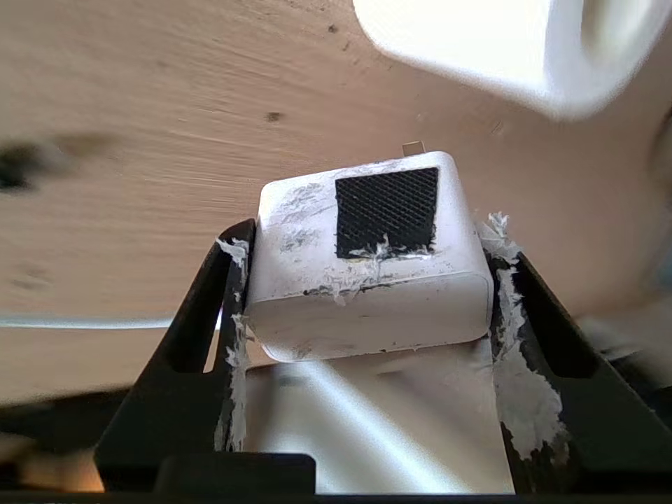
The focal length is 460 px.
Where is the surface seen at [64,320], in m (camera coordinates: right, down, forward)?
(-0.127, 0.032, 0.208)

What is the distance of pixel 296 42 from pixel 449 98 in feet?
0.364

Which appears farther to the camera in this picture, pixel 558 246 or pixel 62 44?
pixel 558 246

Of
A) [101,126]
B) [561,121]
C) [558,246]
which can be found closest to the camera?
[101,126]

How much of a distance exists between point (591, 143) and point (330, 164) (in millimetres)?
275

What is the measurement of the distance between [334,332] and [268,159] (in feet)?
0.427

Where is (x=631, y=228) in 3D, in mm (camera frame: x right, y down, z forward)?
(349, -28, 545)

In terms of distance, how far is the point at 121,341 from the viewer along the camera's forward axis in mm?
230

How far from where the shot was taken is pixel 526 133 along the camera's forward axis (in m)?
0.337

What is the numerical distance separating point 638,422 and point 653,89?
0.451m

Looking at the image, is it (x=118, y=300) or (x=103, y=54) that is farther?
(x=118, y=300)

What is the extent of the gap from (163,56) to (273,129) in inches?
2.33

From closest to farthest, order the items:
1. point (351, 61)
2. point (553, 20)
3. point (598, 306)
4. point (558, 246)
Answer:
point (553, 20) → point (351, 61) → point (558, 246) → point (598, 306)

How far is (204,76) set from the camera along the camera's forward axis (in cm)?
19.0

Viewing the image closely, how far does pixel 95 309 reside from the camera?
21.4cm

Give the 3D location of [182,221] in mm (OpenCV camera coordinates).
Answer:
(-74, -15, 217)

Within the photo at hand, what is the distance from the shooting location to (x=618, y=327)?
621mm

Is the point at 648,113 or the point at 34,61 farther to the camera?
the point at 648,113

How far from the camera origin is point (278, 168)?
232 millimetres

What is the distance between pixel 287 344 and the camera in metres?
0.120

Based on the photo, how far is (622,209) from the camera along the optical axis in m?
0.505

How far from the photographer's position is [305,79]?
21.7 cm

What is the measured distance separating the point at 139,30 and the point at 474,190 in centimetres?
24.5
